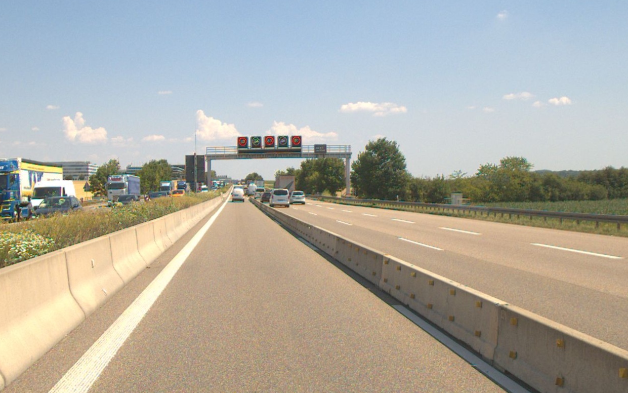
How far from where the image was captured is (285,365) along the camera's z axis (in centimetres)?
748

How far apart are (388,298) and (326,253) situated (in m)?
8.80

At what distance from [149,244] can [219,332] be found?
9.85 metres

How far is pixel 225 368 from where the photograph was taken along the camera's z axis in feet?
23.7

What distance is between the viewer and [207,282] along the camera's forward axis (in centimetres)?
1406

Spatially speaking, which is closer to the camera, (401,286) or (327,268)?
(401,286)

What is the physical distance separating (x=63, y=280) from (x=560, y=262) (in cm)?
1305

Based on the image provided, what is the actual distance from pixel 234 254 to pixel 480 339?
1275 cm

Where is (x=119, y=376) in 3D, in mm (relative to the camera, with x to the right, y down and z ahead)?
(-1650, 1454, 6854)

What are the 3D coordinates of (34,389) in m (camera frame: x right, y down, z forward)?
(-2.18, 1.44, 6.26)

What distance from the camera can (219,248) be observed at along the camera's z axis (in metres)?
22.7

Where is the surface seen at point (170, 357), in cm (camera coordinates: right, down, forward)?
(-135, 145, 763)

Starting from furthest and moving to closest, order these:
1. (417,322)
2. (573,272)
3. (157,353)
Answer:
(573,272) > (417,322) > (157,353)

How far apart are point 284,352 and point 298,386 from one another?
145cm

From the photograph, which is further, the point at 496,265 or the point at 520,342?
the point at 496,265

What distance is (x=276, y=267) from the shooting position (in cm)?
1703

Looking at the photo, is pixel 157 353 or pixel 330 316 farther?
pixel 330 316

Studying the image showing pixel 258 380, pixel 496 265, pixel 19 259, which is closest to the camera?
pixel 258 380

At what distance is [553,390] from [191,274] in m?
10.0

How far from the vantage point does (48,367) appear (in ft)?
23.1

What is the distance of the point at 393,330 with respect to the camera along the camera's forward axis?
9.42 m

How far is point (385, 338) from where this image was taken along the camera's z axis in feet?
29.3

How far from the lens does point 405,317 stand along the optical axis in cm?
1048
